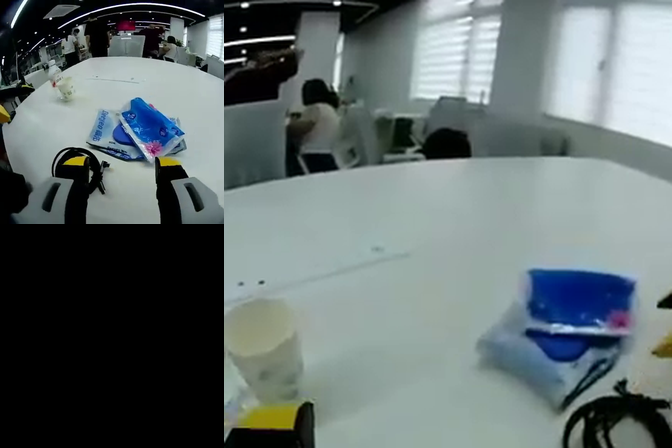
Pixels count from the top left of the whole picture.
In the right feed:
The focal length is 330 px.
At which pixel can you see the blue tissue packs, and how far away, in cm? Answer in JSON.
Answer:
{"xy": [565, 324], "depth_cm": 32.8}

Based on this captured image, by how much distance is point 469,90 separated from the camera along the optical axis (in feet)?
10.57

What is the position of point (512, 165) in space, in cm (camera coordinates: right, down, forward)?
(19.1, -17.8, 96.2)

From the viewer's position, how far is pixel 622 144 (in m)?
1.94

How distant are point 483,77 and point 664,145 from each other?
193.4cm

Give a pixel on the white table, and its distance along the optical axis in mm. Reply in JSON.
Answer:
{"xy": [490, 216], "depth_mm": 606}

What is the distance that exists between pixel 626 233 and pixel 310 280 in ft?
1.80

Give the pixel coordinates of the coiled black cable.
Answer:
(618, 443)

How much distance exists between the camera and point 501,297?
15.20 inches

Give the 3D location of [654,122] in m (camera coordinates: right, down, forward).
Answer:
(1.286, -0.689, 1.720)

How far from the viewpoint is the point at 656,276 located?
414 mm

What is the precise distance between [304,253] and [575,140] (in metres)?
2.23

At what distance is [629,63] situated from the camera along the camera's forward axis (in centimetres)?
177.8

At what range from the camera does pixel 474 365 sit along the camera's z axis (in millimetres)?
294

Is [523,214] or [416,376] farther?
[523,214]

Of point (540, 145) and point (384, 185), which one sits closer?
point (384, 185)

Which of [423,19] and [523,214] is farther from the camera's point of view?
[423,19]

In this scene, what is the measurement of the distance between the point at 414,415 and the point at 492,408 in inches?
2.70

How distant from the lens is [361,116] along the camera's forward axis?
2.38m

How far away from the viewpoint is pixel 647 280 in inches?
15.95
